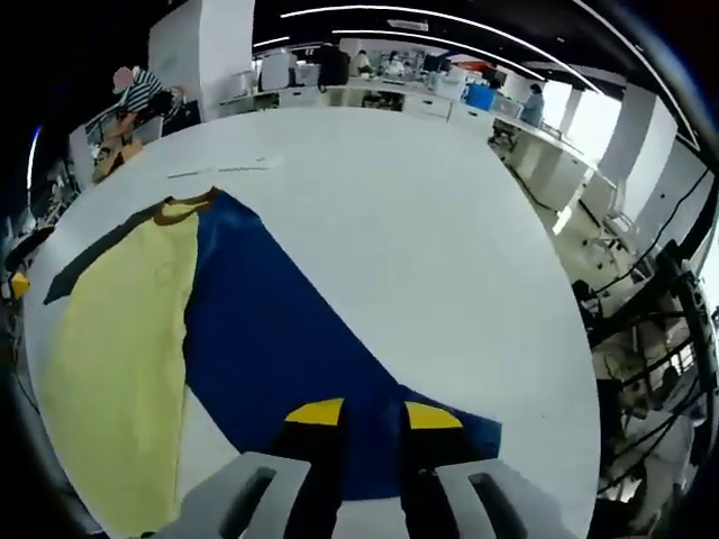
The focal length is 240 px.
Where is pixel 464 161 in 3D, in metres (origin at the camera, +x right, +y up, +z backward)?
(0.186, 0.253, -0.390)

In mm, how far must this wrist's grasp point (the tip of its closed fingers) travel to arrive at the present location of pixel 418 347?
35

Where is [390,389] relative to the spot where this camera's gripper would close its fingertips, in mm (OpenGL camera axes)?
(1, -4, -6)

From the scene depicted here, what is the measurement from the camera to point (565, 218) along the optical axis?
1973 millimetres

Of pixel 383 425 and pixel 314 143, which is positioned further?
pixel 314 143

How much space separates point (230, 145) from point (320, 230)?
448 millimetres

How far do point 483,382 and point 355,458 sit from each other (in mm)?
94

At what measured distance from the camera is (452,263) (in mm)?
199

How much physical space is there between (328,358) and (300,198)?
21.3cm

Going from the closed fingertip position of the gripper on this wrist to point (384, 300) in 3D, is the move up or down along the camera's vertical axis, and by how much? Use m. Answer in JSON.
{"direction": "up", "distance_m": 0.048}

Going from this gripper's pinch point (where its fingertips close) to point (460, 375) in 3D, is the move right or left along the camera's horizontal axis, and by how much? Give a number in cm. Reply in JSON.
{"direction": "right", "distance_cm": 4.7}

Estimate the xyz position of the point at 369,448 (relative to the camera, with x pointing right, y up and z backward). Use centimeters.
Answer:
(0.0, -8.4, -10.7)

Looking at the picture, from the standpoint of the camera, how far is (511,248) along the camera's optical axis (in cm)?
22.2

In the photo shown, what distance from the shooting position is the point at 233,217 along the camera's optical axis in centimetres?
22.1

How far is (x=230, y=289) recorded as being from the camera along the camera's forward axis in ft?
0.56

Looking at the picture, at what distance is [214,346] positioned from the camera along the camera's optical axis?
0.14 metres

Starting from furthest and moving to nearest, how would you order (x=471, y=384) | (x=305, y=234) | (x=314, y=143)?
(x=314, y=143) > (x=305, y=234) > (x=471, y=384)

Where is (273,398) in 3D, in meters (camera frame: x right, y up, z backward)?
(-0.058, -0.066, -0.126)

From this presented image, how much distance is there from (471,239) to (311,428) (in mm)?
221

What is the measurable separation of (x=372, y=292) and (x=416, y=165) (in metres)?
0.28

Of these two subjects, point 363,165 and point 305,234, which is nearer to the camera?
point 305,234

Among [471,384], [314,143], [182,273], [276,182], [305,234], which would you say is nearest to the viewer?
[471,384]

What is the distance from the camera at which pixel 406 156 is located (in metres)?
0.37

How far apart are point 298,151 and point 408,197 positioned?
9.94 inches

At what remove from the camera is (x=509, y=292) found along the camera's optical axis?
182mm

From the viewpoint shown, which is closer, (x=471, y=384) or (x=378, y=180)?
(x=471, y=384)

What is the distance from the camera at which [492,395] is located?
13.2cm
